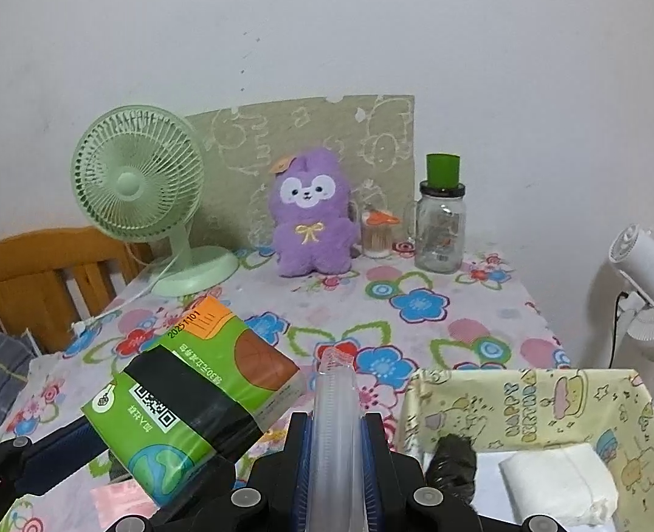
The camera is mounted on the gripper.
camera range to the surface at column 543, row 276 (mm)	729
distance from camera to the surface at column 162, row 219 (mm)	523
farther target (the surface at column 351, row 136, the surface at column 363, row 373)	surface at column 351, row 136
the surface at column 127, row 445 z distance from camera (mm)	103
